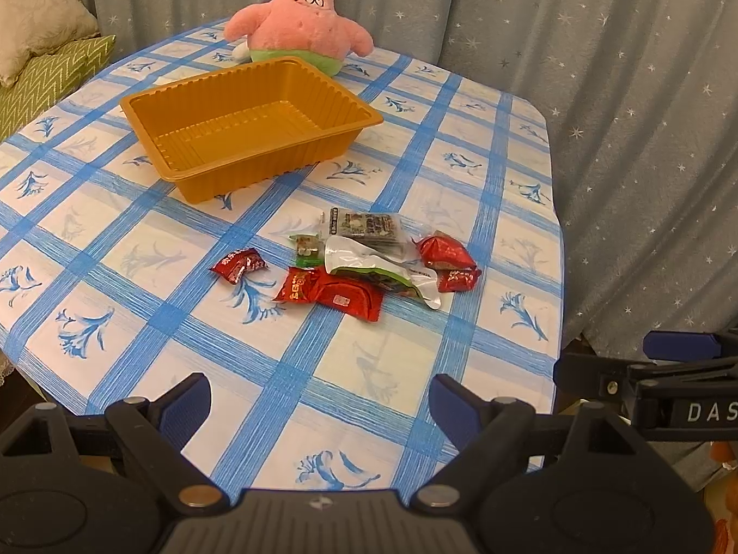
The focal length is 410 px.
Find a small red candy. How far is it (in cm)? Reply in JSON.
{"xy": [235, 263], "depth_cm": 36.2}
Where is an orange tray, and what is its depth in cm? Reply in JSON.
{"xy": [214, 133], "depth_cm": 51.5}
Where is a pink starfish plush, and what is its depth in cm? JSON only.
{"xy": [298, 22], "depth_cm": 53.3}
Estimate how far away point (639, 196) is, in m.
0.789
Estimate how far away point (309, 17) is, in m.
0.534
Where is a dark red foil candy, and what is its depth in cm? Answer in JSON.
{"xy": [450, 281], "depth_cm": 38.0}
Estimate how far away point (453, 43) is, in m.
0.792
